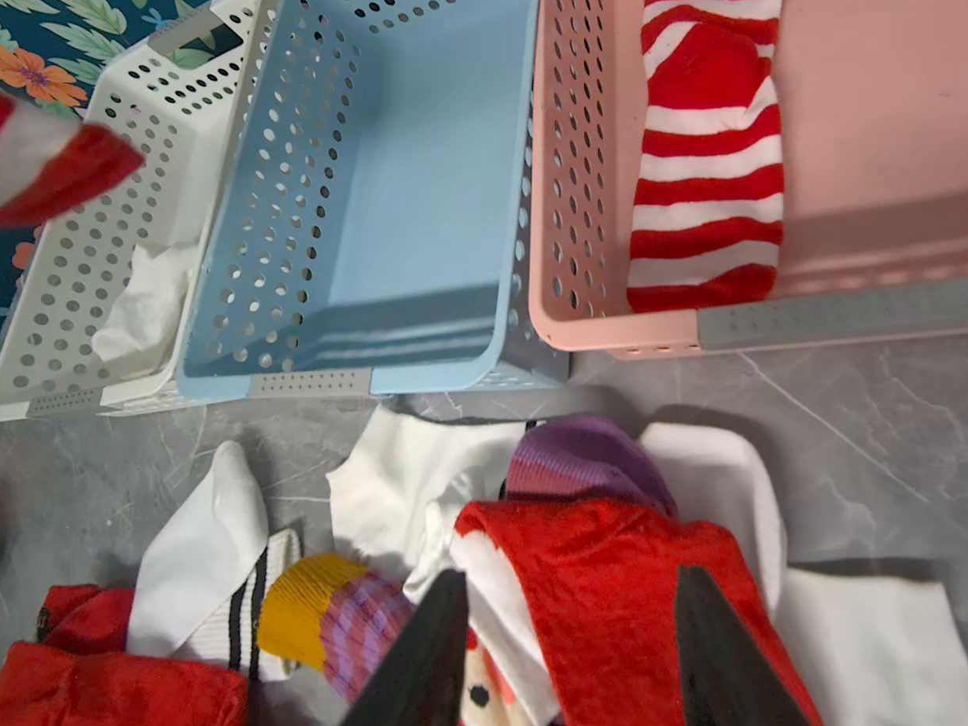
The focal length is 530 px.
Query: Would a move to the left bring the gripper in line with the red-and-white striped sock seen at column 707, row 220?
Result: No
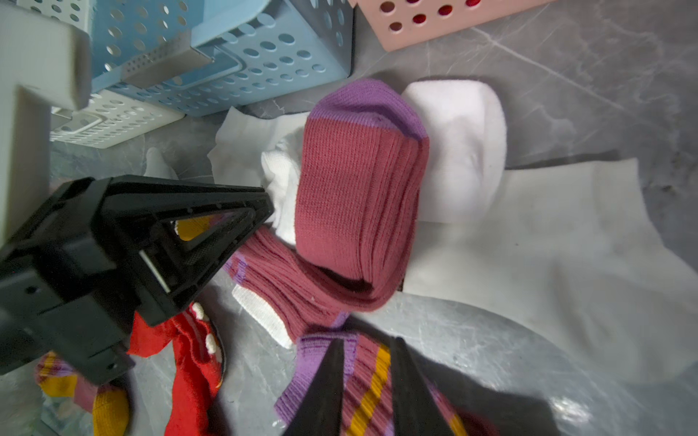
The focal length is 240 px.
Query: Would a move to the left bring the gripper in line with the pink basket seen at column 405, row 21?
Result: No
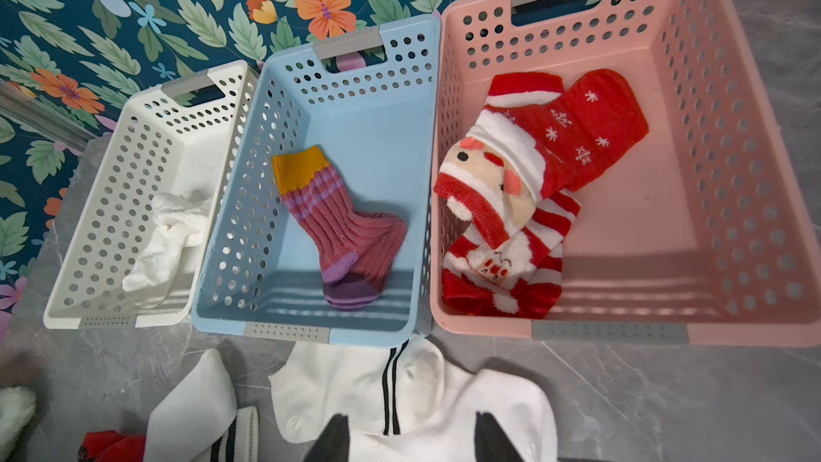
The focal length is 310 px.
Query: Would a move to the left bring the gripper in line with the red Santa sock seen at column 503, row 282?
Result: No
